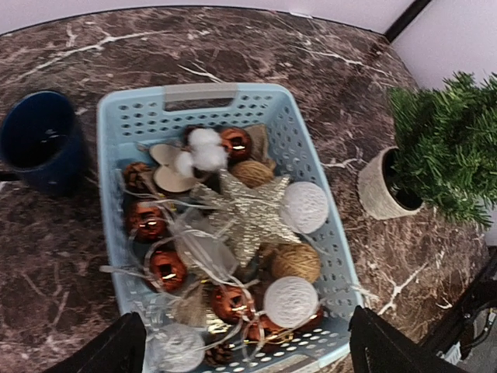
Which way the dark round cup moves to reach the twine ball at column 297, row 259, left or right in the image: right.
The position of the twine ball at column 297, row 259, relative to the pot at column 384, row 203 in the camera's left/right, up/down and forward/back directions, is 14 centimetres to the left, 5 centimetres down and 8 centimetres back.
The vertical direction in the image that takes the gripper toward the dark round cup is up.
